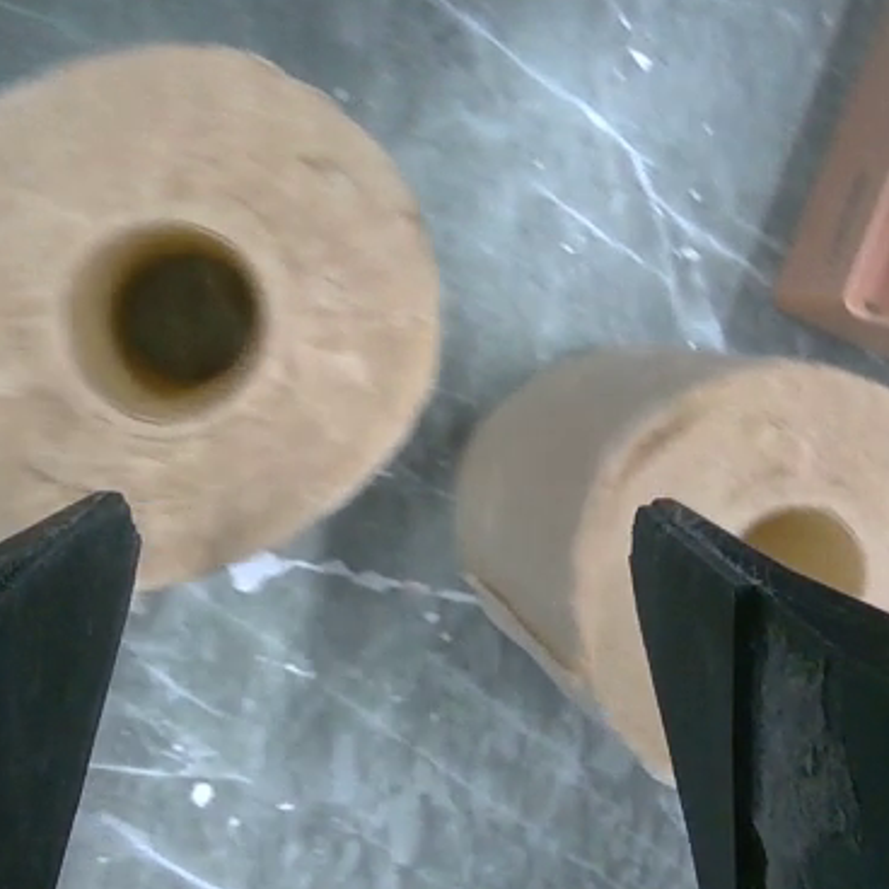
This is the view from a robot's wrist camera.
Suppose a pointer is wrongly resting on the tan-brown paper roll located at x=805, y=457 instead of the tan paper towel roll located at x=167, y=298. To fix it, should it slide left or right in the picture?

left

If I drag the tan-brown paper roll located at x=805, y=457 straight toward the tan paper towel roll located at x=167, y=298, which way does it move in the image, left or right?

left

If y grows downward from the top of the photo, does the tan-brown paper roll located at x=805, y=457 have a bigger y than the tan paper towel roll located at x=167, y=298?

yes

